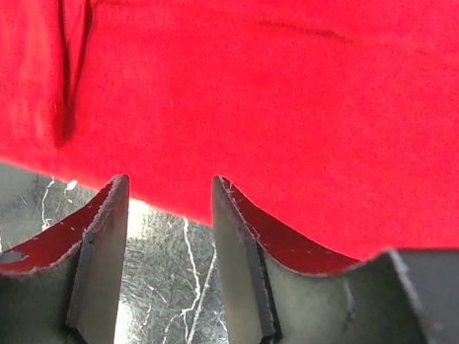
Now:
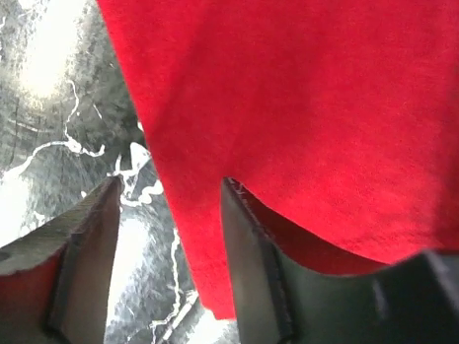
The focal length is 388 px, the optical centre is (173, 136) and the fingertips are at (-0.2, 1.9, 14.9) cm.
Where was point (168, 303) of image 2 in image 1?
[190, 287]
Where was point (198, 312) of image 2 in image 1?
[216, 293]
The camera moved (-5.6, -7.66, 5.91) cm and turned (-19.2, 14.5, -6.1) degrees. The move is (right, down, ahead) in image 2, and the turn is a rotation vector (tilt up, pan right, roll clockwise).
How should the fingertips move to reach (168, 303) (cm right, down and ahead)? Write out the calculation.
In image 1: (190, 287)
Lens distortion: small
Corrected for the turn = (190, 287) rotated by (19.2, -14.5, 6.1) degrees = (83, 147)
Disparity in y = 147 - 303 = -156 px
Pixels from centre = 147 - 136 = 11 px
Depth = (focal length · move down - pixels from centre · move ahead) / disparity = (388 · (-7.66) - 11 · 5.91) / (-156) = (-2972.08 - 65.01) / (-156) = -3037.09 / (-156) = 19.5 cm
Right of the camera = (x - centre x) · depth / focal length = (168 - 173) · 19.5 / 388 = -0.3 cm
Down from the camera = (y - centre y) · depth / focal length = (303 - 136) · 19.5 / 388 = 8.4 cm
From the fingertips = (right, down, depth) - fingertips = (-0.3, 8.4, 19.5) - (-0.2, 1.9, 14.9) = (-0.1, 6.5, 4.6) cm
Between the fingers? no
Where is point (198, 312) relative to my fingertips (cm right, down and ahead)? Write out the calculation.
In image 1: (216, 293)
Lens distortion: small
Corrected for the turn = (216, 293) rotated by (19.2, -14.5, 6.1) degrees = (108, 154)
Disparity in y = 154 - 312 = -158 px
Pixels from centre = 154 - 136 = 18 px
Depth = (focal length · move down - pixels from centre · move ahead) / disparity = (388 · (-7.66) - 18 · 5.91) / (-158) = (-2972.08 - 106.38) / (-158) = -3078.46 / (-158) = 19.5 cm
Right of the camera ≈ 1.3 cm
Down from the camera ≈ 9.0 cm
From the fingertips = (right, down, depth) - fingertips = (1.3, 9.0, 19.5) - (-0.2, 1.9, 14.9) = (1.5, 7.1, 4.6) cm
Between the fingers? no
